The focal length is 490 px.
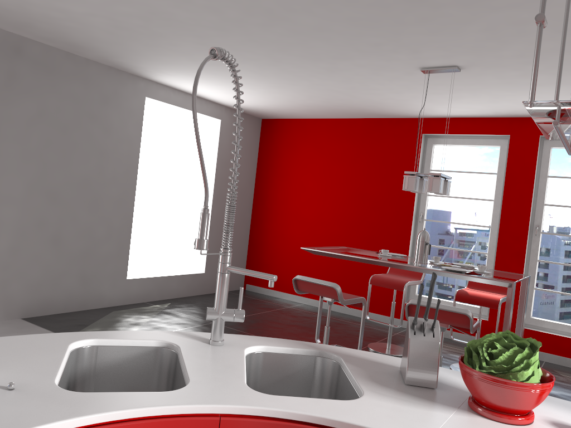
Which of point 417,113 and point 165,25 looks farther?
point 417,113

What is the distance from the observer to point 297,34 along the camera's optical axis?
3625 millimetres

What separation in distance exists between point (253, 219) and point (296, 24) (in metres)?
4.33

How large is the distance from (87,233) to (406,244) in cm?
371

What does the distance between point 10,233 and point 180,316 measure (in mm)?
1898

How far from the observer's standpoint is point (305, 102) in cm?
597

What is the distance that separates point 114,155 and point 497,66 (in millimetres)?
3860

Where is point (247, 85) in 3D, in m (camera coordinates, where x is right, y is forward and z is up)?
(-0.41, 5.40, 1.40)

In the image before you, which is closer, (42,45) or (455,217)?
(42,45)

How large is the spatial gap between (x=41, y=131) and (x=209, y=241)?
8.92 ft

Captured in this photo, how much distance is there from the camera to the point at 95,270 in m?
5.33

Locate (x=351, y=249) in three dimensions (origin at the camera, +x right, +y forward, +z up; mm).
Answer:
(608, 4589, -334)

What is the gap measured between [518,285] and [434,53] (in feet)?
9.82

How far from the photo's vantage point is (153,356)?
61.8 inches

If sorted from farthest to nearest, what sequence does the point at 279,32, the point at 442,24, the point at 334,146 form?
the point at 334,146 → the point at 279,32 → the point at 442,24

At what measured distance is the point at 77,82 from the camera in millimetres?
4933

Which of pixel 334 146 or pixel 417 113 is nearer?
pixel 417 113

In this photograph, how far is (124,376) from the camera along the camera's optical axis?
154 cm

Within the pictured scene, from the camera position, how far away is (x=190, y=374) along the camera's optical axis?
51.4 inches

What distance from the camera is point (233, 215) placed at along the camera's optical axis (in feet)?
5.20

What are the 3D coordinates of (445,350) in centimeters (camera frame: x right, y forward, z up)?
(169, 525, -145)

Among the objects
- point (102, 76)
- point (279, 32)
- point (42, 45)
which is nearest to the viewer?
point (279, 32)

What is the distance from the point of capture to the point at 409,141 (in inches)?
243
